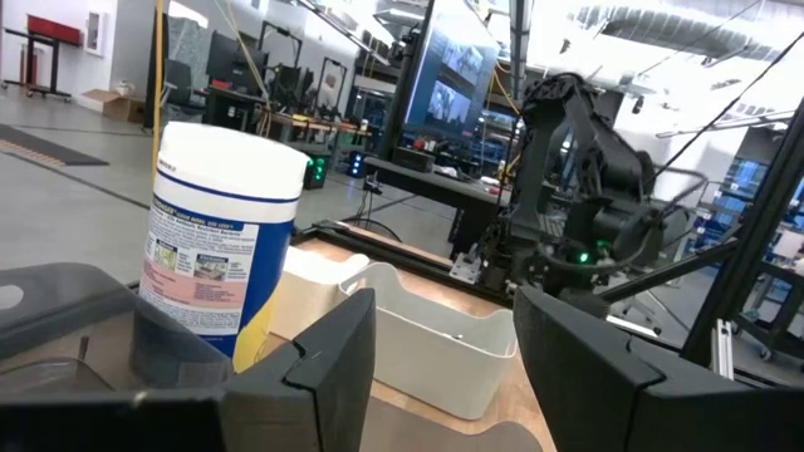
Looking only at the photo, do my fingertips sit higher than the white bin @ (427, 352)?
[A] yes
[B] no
A
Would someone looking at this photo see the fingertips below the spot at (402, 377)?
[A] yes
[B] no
B
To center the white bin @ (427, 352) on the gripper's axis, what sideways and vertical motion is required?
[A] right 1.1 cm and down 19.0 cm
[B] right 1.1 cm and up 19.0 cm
A
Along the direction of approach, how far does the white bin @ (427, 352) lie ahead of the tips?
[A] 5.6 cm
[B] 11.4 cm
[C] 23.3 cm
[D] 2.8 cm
C
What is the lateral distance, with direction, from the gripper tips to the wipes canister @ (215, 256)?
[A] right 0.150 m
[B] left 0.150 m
B
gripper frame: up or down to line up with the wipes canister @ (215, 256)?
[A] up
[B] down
B
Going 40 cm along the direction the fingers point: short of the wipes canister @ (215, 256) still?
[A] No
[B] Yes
A
